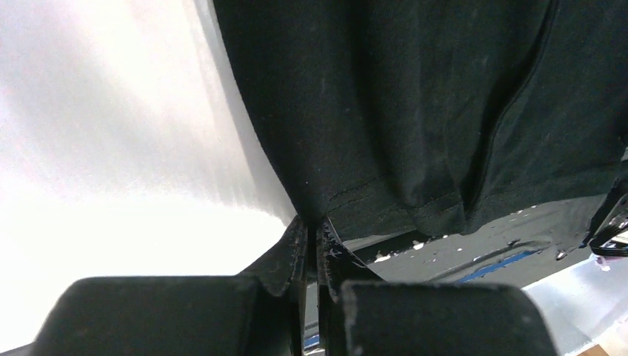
Question: How far into the scene is point (223, 58), counting from the camera? A rough figure will do.
Answer: ~0.10 m

Question: How far into the scene is the black cloth at pixel (385, 96), counting from the camera? A rough figure will do.
Answer: ~0.13 m

Question: In terms of distance to the camera, which is greater: point (270, 88) or point (490, 175)?
Answer: point (490, 175)

Question: Which object lies further away from the lens, point (535, 269) or point (283, 15)?
Answer: point (535, 269)

Question: I want to know how far point (82, 182) is from the camera. A rough figure will do.
Answer: ~0.11 m

Question: Let me know the depth of point (354, 162). A rough figure will do.
Answer: ~0.15 m

